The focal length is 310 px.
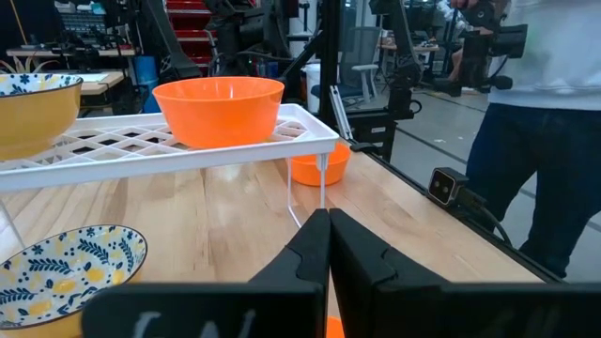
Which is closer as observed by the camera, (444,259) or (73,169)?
(73,169)

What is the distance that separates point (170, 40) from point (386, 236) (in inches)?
23.22

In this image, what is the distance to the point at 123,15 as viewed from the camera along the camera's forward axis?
3209 millimetres

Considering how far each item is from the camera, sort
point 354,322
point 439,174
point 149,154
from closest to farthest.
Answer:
1. point 354,322
2. point 149,154
3. point 439,174

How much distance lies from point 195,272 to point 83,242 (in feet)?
0.38

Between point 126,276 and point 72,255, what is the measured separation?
57 millimetres

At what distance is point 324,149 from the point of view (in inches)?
10.57

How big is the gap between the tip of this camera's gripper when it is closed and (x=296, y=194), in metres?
0.38

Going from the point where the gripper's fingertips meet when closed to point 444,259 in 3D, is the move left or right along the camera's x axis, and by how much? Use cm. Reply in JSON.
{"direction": "right", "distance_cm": 15.3}

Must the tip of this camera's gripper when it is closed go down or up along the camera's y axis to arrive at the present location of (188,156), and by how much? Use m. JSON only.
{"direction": "up", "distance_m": 0.031}

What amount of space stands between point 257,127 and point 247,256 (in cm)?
16.5

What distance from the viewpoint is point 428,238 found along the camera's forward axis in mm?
383

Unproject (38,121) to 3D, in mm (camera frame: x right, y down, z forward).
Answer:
(-198, -38, 226)

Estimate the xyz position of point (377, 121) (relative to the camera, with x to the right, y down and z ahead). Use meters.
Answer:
(0.205, -0.140, 0.842)

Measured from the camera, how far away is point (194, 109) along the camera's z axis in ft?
0.78

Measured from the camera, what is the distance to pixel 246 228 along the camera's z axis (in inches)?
15.80

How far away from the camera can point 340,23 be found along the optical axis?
0.74 m

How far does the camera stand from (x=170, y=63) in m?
0.63

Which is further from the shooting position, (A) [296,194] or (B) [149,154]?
(A) [296,194]

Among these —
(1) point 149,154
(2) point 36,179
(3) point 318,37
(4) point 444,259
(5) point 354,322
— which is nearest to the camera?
(5) point 354,322

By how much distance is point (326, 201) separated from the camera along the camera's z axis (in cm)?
46.2

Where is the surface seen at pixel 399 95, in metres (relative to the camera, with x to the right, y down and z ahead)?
(0.274, -0.219, 0.863)

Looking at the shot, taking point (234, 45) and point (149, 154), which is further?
point (234, 45)

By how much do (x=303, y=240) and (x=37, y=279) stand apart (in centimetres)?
32.1

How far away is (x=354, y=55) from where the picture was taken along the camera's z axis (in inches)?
139.80

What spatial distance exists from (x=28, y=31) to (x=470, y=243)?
418.4 cm

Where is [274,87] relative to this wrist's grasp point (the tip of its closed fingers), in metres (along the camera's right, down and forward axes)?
(-0.038, -0.103, 0.193)
